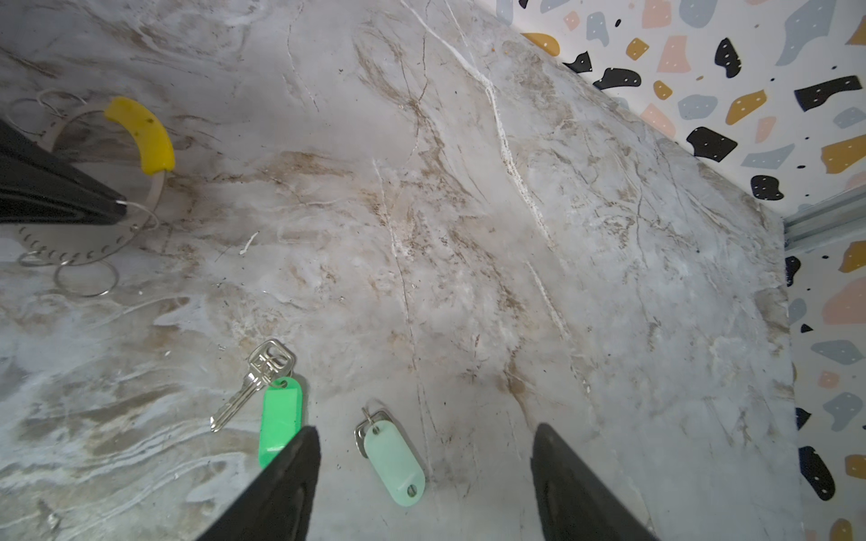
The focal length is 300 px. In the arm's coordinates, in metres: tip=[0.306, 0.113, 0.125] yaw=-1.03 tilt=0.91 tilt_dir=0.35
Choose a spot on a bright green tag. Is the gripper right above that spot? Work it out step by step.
Bright green tag: pixel (281, 417)
Where the gripper would land: (381, 426)
Error right in the picture ~ -0.060 m
Error up in the picture ~ 0.006 m
Picture right, in the arm's axes = (cos(yaw), sin(yaw)) = (cos(-1.03), sin(-1.03)) = (0.515, -0.857)
Picture up, in the arm's axes = (-sin(yaw), cos(yaw)) = (0.857, 0.515)
Move = error right * picture right + error up * picture up = -0.060 * (0.515, -0.857) + 0.006 * (0.857, 0.515) = (-0.026, 0.055) m
Target = tip + move = (0.306, 0.113) + (-0.026, 0.055) = (0.280, 0.168) m
Distance to move = sqrt((-0.026)**2 + 0.055**2) = 0.061 m
Lined up (within 0.02 m)? 0.061 >= 0.02, so no
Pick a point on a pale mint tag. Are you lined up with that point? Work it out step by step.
Pale mint tag: pixel (396, 463)
Where the gripper would land: (381, 426)
Error right in the picture ~ 0.010 m
Error up in the picture ~ -0.020 m
Picture right, in the arm's axes = (cos(yaw), sin(yaw)) = (cos(-1.03), sin(-1.03)) = (0.515, -0.857)
Picture up, in the arm's axes = (-sin(yaw), cos(yaw)) = (0.857, 0.515)
Move = error right * picture right + error up * picture up = 0.010 * (0.515, -0.857) + (-0.020) * (0.857, 0.515) = (-0.012, -0.019) m
Target = tip + move = (0.306, 0.113) + (-0.012, -0.019) = (0.294, 0.094) m
Distance to move = sqrt((-0.012)**2 + (-0.019)**2) = 0.022 m
Lined up (within 0.02 m)? 0.022 >= 0.02, so no
